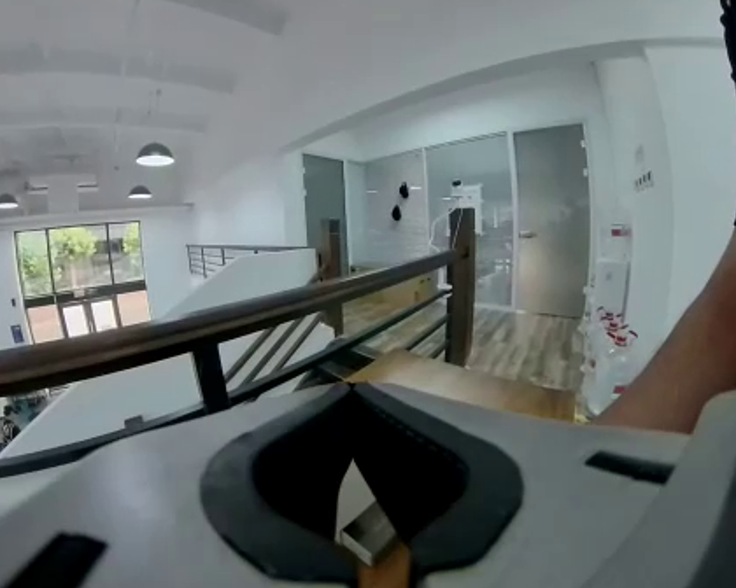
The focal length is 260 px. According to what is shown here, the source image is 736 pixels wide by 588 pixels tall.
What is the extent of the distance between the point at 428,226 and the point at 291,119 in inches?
102.98

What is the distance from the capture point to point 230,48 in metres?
2.432

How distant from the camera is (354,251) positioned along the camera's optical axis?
190.91 inches

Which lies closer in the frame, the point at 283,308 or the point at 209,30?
the point at 283,308

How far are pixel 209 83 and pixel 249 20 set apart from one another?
1548 millimetres

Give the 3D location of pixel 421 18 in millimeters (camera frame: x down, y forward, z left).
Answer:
(-2086, 1381, -461)

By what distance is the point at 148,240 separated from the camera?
17.173 ft

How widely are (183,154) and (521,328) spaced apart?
7.640 meters

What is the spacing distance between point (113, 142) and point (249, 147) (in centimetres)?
382.2

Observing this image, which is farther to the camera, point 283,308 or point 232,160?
point 232,160

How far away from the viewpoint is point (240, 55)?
8.643ft

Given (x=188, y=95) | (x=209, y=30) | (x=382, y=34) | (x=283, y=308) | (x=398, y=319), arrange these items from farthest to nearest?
(x=188, y=95)
(x=209, y=30)
(x=382, y=34)
(x=398, y=319)
(x=283, y=308)

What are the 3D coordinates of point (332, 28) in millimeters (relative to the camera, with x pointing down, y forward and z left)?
(-2663, 1877, 323)

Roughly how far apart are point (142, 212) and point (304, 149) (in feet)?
15.481

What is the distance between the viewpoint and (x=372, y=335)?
1.055m

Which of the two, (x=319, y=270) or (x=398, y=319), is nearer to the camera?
(x=398, y=319)

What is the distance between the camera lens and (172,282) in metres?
5.978

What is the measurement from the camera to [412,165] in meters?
4.057

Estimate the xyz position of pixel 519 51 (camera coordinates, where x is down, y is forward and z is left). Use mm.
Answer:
(-1455, 1121, -984)

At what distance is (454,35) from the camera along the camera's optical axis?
1.306m

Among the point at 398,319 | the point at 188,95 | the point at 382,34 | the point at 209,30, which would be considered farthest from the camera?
the point at 188,95

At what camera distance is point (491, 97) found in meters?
2.942

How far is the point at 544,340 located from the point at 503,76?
2.578m
